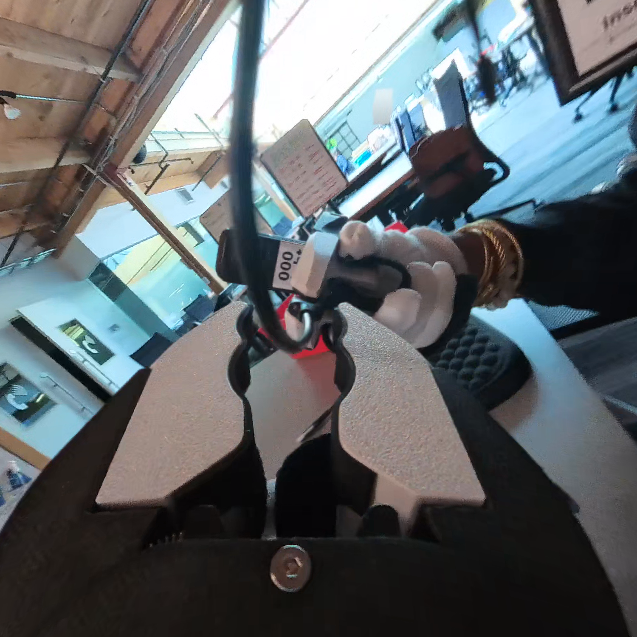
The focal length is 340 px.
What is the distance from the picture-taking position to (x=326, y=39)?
16.608 feet

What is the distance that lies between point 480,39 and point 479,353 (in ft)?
19.306

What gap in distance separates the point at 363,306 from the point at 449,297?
56 mm

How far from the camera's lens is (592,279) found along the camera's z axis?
12.82 inches

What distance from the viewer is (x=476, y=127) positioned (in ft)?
16.874

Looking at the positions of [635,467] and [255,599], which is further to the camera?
[635,467]

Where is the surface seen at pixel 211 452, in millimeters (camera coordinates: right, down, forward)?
(-22, 28, 68)

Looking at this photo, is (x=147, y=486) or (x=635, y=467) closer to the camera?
(x=147, y=486)

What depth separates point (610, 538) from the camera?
0.182 m

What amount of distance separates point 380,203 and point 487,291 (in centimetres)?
154.6

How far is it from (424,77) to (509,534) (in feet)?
20.230

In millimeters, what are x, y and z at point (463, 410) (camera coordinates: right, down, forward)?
(33, 22, 82)

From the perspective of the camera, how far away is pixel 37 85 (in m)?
3.215

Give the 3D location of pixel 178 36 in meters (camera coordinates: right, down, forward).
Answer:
(-1.488, -2.930, 3.607)

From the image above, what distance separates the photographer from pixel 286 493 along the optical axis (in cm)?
19.3

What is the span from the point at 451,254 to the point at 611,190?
19.5 centimetres

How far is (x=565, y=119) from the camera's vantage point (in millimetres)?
3286

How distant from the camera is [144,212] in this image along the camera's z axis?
4.656 m

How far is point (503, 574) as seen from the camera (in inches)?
2.06

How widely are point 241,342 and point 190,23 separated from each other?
4746 millimetres
